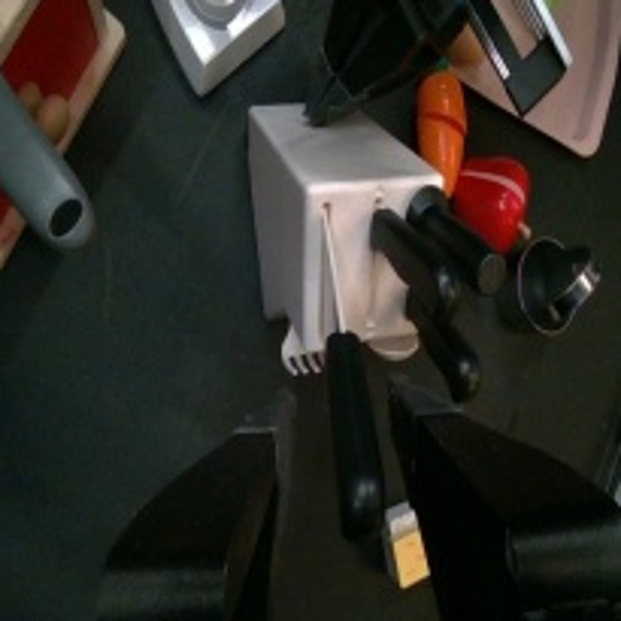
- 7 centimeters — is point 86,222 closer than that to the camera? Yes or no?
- no
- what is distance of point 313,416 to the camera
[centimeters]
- 34.0 centimeters
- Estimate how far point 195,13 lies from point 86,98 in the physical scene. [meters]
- 0.079 meters
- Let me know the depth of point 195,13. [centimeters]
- 30.9 centimeters
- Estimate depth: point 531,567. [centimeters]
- 7.0 centimeters
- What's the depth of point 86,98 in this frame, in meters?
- 0.302 meters
